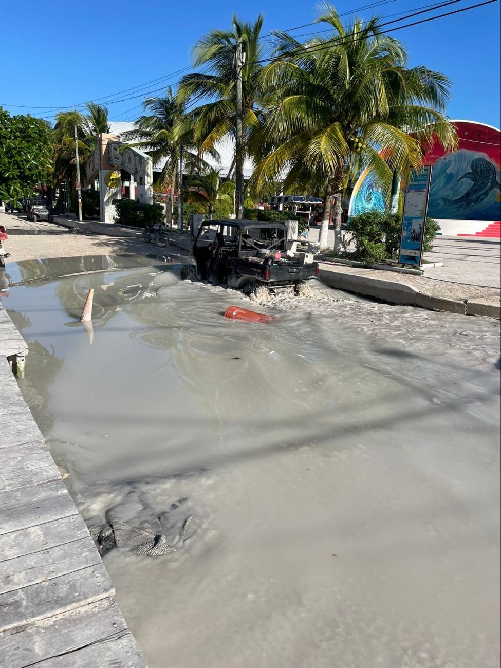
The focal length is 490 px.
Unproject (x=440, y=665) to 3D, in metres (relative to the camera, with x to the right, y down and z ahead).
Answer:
(0.98, 1.71, 2.55)

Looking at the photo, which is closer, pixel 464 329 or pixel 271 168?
pixel 464 329

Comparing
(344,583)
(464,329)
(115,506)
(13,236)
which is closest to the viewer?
(344,583)

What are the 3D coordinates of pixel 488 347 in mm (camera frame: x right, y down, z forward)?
(3560, 196, 7375)

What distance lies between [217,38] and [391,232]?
383 inches

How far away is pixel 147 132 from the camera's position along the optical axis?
2841 cm

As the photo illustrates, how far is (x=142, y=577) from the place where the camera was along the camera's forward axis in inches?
118

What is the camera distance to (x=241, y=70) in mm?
17672

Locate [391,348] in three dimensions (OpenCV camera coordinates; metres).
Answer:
(2.12, 0.22, 7.41)

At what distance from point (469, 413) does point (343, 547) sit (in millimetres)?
2638

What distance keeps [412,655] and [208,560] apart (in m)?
1.29

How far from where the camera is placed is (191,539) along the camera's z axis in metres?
3.34

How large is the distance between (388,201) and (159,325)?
15549 mm

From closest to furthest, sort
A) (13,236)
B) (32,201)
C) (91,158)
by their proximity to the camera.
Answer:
(13,236)
(91,158)
(32,201)

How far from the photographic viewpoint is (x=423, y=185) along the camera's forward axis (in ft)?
42.2

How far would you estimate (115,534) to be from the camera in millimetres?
3336

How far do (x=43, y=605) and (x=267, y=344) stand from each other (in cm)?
582

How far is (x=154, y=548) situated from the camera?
10.6 ft

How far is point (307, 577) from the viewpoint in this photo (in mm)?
3062

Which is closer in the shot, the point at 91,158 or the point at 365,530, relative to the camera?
the point at 365,530

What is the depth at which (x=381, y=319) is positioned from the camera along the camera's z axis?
922 cm

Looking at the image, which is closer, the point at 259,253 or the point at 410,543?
the point at 410,543

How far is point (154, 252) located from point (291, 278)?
403 inches
